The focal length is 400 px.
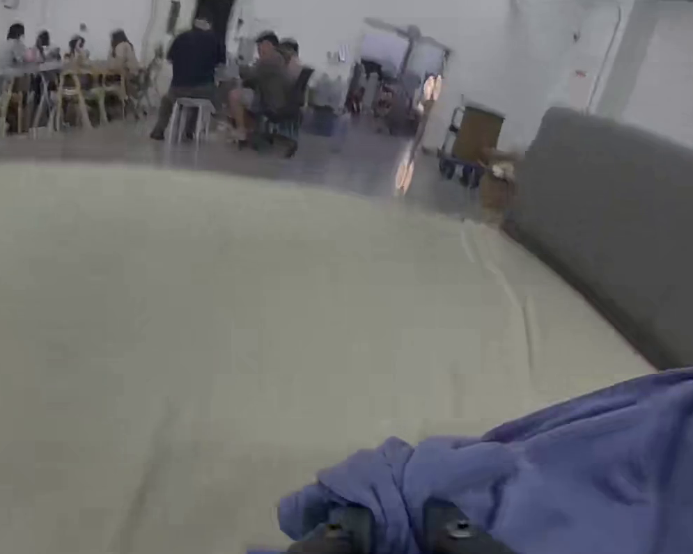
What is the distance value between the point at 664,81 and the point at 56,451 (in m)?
8.696

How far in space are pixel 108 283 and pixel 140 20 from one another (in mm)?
6895

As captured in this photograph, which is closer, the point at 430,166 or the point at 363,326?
the point at 363,326

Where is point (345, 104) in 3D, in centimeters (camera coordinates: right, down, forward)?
(-7.7, -300.1, 652.0)

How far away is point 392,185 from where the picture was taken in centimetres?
417.4

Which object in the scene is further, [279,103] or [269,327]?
[279,103]

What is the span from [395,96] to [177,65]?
464.5 cm

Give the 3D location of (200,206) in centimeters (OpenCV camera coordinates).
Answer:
(-35.3, -17.6, 92.0)

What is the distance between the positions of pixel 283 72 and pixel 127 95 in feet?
8.044

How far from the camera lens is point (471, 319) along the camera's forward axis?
71.6 cm

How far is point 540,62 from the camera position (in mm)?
6808

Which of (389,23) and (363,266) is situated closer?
(363,266)

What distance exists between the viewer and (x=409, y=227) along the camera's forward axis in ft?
3.711

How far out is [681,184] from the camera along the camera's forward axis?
28.20 inches

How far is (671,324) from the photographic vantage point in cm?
70.8

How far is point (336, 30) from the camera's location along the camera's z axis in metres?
5.998

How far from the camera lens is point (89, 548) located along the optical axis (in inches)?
9.02

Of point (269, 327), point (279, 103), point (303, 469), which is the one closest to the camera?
point (303, 469)

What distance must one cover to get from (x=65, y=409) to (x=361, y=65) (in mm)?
7274

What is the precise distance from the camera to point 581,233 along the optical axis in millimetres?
1033

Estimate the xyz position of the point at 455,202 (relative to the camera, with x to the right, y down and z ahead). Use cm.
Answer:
(120.2, -85.0, 429.0)

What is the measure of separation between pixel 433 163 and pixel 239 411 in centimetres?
676.7

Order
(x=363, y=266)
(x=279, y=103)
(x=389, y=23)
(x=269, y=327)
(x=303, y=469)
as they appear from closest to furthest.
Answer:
(x=303, y=469) < (x=269, y=327) < (x=363, y=266) < (x=279, y=103) < (x=389, y=23)
